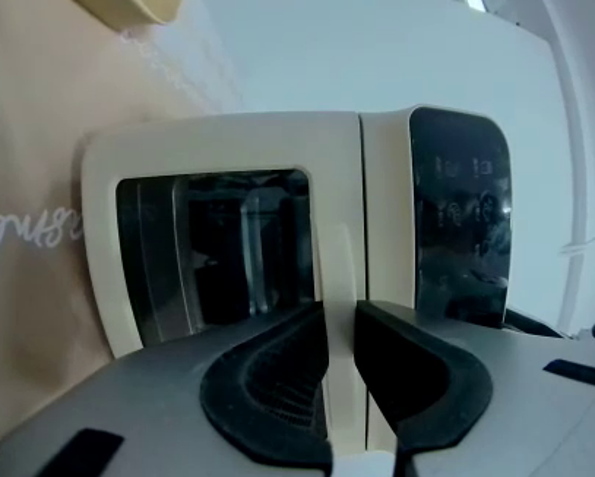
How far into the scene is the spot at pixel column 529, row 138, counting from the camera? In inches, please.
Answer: 19 inches.
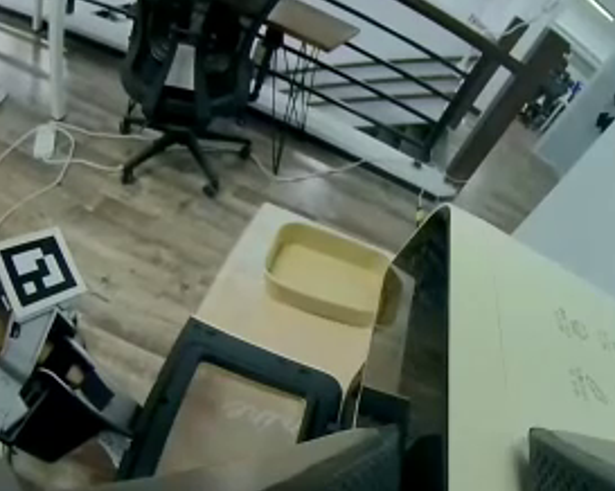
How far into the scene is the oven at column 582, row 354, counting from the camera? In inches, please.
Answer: 4 inches.
